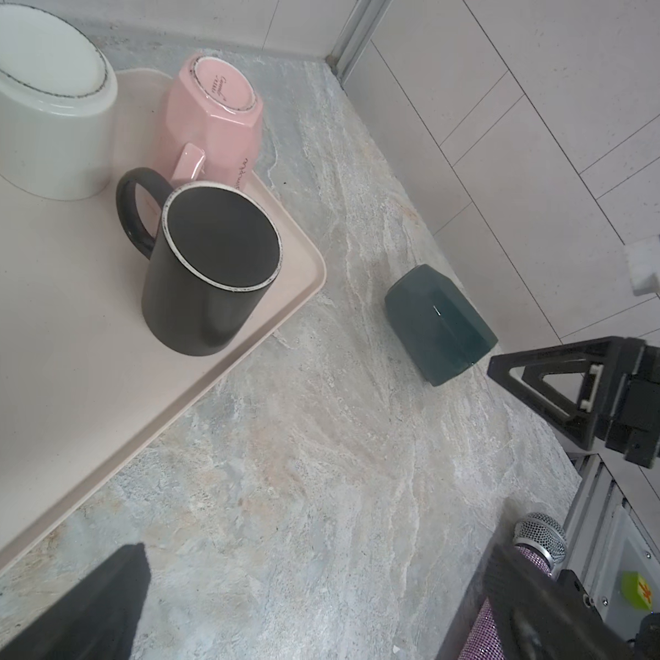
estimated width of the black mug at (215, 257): 89 mm.
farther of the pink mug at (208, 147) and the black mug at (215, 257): The pink mug.
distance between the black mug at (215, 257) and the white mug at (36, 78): 148 mm.
